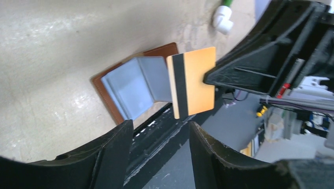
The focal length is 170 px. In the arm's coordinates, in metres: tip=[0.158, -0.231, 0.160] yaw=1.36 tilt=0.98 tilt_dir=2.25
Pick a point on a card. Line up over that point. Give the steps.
Card: pixel (193, 80)
Going straight down, the gripper lands at: (94, 100)
Gap right in the image ≈ 0.058 m
Gap up in the image ≈ 0.036 m
Image right, in the arm's axes = (cos(yaw), sin(yaw)) = (cos(1.36), sin(1.36)) = (0.209, 0.978)
Image up, in the arm's axes = (-sin(yaw), cos(yaw)) = (-0.978, 0.209)
Move = gap right · image right + gap up · image up = 0.058 · (0.209, 0.978) + 0.036 · (-0.978, 0.209) = (-0.023, 0.064) m
Goal = tip + move = (0.158, -0.231) + (-0.023, 0.064) = (0.135, -0.167) m
Length of the move = √((-0.023)² + 0.064²) = 0.068 m
Already lined up (within 0.02 m)? 0.068 ≥ 0.02, so no
